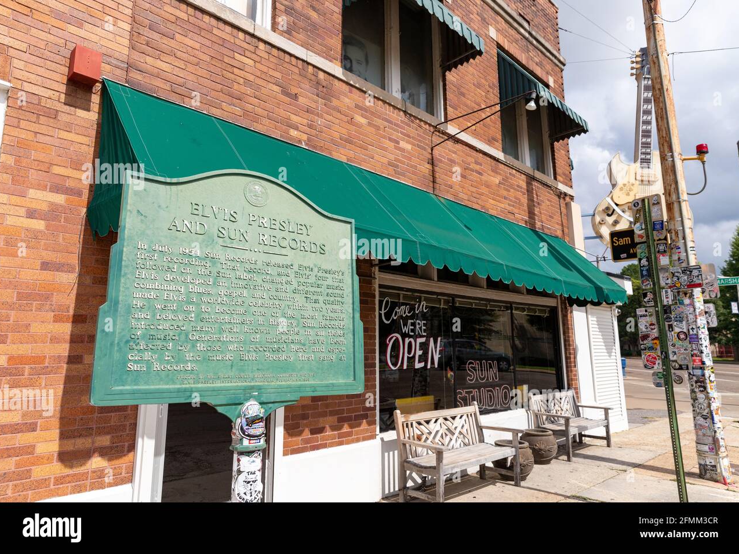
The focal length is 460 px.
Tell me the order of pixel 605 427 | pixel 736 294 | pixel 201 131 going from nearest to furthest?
pixel 201 131
pixel 605 427
pixel 736 294

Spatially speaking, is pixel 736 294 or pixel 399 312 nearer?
pixel 399 312

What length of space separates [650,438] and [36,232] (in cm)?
1082

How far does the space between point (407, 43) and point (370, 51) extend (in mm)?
926

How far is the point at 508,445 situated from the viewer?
247 inches

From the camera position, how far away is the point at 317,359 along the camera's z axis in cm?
339

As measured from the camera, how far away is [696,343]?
647 cm

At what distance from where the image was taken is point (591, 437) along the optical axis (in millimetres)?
8820

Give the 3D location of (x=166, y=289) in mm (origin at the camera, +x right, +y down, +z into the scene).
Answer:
(-1235, 76, 2811)

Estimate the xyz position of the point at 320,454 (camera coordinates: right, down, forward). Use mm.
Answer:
(-533, 1922, 5005)

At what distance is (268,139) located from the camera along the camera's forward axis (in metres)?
4.94

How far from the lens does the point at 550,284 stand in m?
6.73

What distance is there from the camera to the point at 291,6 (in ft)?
18.3

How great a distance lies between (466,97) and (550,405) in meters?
5.73

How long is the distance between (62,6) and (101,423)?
3464 millimetres

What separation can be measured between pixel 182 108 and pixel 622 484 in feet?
22.9

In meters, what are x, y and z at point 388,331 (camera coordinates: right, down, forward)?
(0.25, 0.73, 6.12)

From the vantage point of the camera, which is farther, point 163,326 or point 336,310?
point 336,310

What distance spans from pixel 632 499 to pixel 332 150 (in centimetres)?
553

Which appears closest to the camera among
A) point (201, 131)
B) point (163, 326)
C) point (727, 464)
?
point (163, 326)

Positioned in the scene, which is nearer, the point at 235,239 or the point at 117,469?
the point at 235,239

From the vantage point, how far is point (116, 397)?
8.42ft
